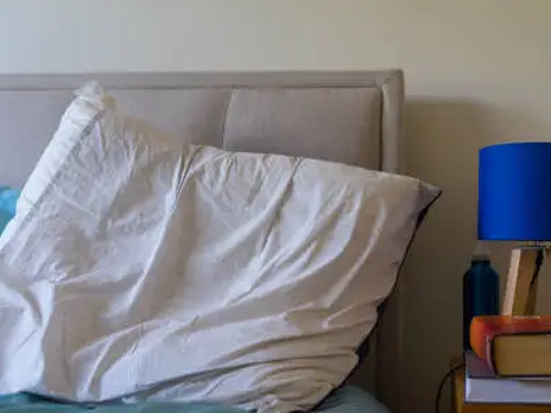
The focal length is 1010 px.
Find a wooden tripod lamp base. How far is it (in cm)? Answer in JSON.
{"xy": [529, 279], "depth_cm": 172.3}
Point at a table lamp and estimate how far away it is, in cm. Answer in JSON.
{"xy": [541, 214], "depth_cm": 161.3}
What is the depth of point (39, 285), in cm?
158.6
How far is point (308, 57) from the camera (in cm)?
201.4
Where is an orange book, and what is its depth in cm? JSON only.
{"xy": [546, 346], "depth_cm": 146.0}
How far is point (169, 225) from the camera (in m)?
1.617
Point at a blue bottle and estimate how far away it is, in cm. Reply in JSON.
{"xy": [479, 292], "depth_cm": 188.4}
